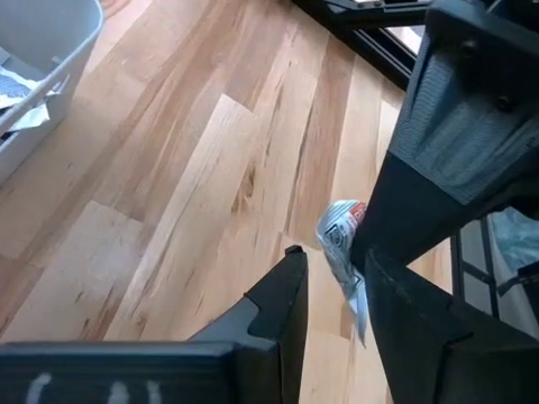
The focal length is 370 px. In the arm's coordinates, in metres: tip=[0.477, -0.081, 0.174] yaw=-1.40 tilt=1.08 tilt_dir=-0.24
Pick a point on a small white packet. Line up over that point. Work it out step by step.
Small white packet: pixel (344, 253)
Spot straight below the gripper: (164, 356)
Gap right in the image ≈ 0.005 m
Gap up in the image ≈ 0.008 m
Image right, in the arm's axes = (cos(yaw), sin(yaw)) = (cos(-1.40), sin(-1.40)) = (0.170, -0.985)
Image up, in the arm's axes = (-sin(yaw), cos(yaw)) = (0.985, 0.170)
Move = gap right × image right + gap up × image up = 0.005 × (0.170, -0.985) + 0.008 × (0.985, 0.170) = (0.009, -0.004) m
New position = tip + move = (0.477, -0.081) + (0.009, -0.004) = (0.486, -0.085) m
Length of the move = √(0.009² + (-0.004)²) = 0.010 m
Already lined up (within 0.02 m)? 0.010 < 0.02, so yes
